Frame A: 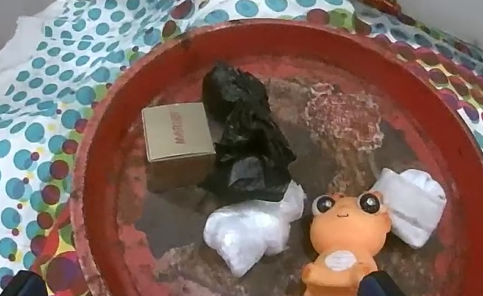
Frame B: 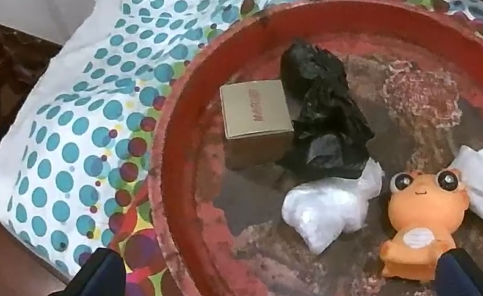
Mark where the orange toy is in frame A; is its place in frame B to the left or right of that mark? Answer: Right
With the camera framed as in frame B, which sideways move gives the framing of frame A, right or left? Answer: Right
